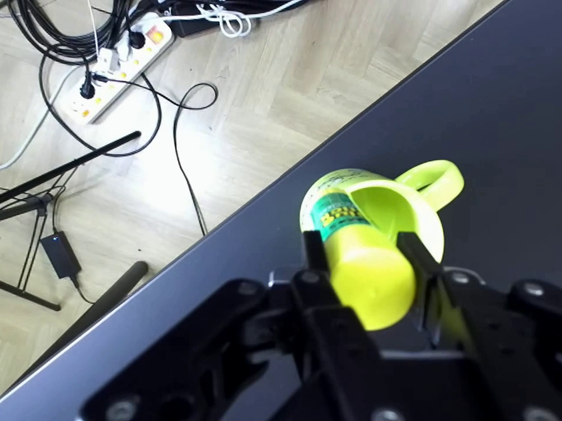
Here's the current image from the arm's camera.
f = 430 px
the spot at pixel x=218, y=180 distance from lens (inches) = 44
the spot at pixel x=369, y=59 depth estimate (inches) = 42
the spot at pixel x=109, y=91 distance from viewpoint (inches) = 41
far object the spot at pixel x=150, y=400 vs the spot at pixel x=536, y=273 = spot at pixel x=536, y=273
the spot at pixel x=241, y=42 camera depth (inches) = 41
the spot at pixel x=76, y=294 z-depth (inches) = 46
direct distance the spot at pixel x=109, y=91–the spot at pixel x=150, y=400 (inches) = 42
